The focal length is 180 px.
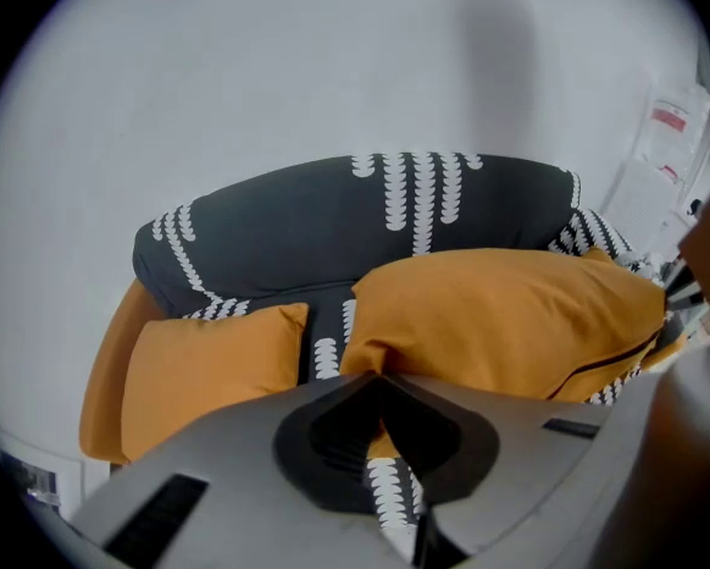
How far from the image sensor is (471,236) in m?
0.412

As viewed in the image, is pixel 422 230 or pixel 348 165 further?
pixel 422 230

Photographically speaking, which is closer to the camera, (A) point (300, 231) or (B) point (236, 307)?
(A) point (300, 231)

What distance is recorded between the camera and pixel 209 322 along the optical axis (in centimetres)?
29.3

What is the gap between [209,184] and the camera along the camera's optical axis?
35.2cm

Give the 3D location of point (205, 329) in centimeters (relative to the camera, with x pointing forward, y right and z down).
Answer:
(27.6, -26.6, 7.9)

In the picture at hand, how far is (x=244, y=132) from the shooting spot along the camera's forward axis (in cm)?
28.5

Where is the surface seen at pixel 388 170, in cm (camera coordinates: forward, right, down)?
(33.6, 6.6, -23.5)

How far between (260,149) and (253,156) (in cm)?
2.4

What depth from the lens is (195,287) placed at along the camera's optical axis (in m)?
0.459

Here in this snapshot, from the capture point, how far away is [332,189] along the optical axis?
13.89 inches

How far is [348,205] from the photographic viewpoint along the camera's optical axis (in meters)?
0.370

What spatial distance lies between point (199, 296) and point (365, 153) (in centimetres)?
62.0

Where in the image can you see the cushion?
(505, 316)

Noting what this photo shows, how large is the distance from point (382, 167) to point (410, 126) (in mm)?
116

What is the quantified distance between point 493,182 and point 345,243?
0.388 meters

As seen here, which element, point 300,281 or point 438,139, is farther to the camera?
point 300,281

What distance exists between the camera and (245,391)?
208 mm
